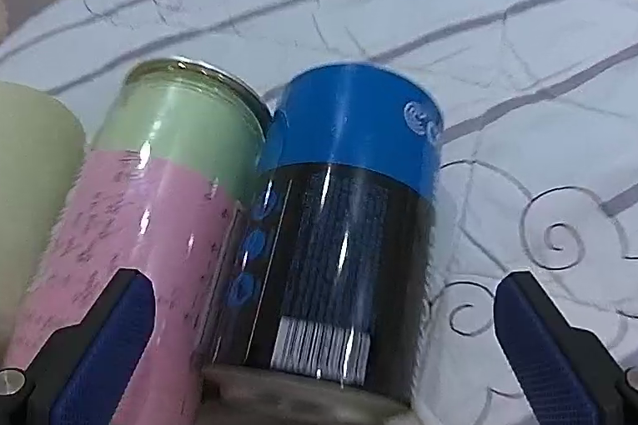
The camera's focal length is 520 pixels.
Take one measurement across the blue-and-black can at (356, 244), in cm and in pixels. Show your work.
Physical size ≈ 5.4 cm
Opposite edges: (247, 231), (428, 254)
Apparent size = √((428 - 247)² + (254 - 231)²) = 182 px
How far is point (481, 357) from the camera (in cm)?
16.4
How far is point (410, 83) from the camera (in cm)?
17.8
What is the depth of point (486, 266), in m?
0.185
